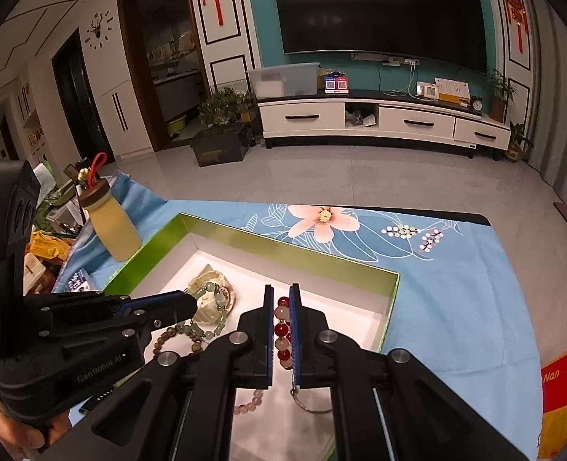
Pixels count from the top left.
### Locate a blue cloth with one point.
(459, 288)

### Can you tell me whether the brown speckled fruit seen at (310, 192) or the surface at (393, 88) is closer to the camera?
This image doesn't seem to have a brown speckled fruit in it.

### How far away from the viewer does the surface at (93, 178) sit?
281 mm.

